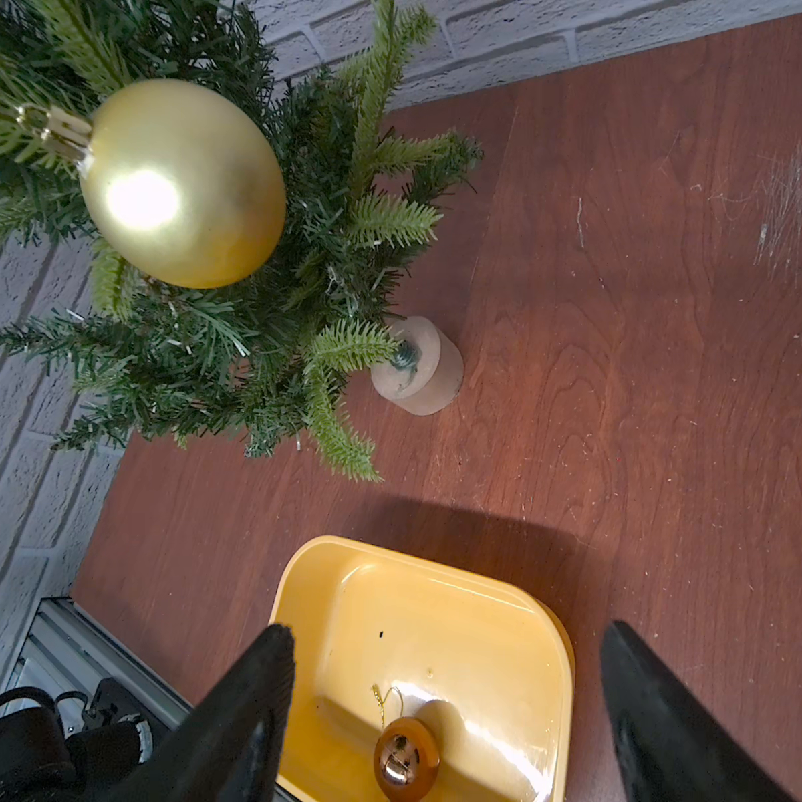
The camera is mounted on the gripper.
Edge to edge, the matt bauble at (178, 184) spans 0.054 metres.
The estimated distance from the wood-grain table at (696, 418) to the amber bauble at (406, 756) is 0.305 metres.
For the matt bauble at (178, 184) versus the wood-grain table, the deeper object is the wood-grain table.
